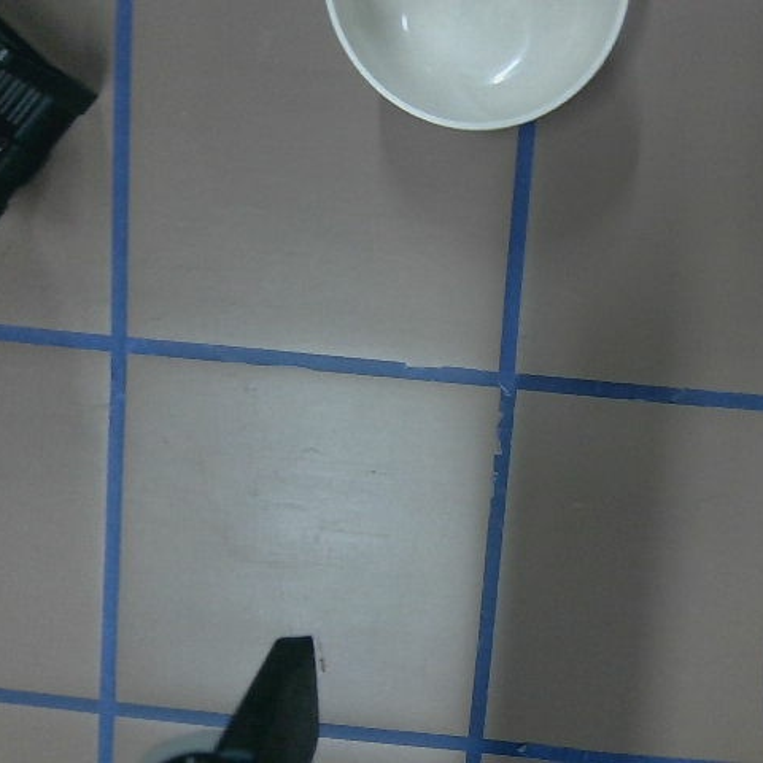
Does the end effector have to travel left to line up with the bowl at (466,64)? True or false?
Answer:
True
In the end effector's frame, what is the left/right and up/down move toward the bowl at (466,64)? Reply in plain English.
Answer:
The alignment correction needed for the bowl at (466,64) in the gripper's frame is 2.2 centimeters left and 21.1 centimeters up.
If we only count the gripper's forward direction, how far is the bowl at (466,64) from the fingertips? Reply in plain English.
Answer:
The axial distance from the jaws to the bowl at (466,64) is 29.0 centimeters.
